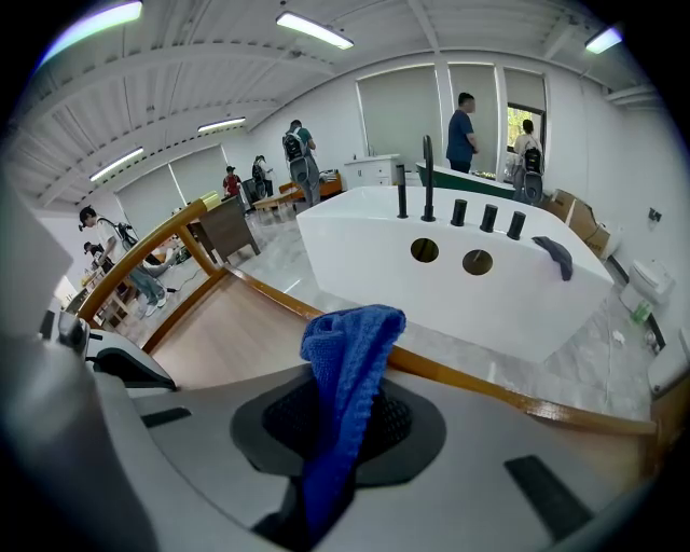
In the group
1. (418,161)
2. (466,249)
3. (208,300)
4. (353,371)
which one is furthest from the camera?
(418,161)

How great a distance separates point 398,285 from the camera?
770 millimetres

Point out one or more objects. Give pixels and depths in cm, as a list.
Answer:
- white counter (463, 280): 55.8 cm
- cloth (342, 377): 7.4 cm

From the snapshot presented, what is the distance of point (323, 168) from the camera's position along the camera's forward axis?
349.6 cm

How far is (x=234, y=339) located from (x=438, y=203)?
101.8 cm

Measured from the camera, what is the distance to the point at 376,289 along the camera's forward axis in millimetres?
875

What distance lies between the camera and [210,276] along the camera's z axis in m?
0.26

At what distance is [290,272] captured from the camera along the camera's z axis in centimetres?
149.6

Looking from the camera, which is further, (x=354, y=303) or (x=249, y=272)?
(x=249, y=272)

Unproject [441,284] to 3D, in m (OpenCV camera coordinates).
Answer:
(0.421, -0.004, 0.627)

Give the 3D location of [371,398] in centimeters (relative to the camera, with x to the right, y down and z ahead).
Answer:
(1.4, 5.2, 6.6)

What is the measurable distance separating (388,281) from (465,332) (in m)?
0.47

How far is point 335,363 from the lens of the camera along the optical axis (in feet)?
0.26

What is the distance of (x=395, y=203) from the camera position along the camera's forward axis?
2.913ft

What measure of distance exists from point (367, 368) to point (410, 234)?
613mm

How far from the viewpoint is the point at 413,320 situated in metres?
0.86

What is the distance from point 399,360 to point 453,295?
0.68 metres

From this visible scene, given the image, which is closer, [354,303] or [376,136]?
[354,303]
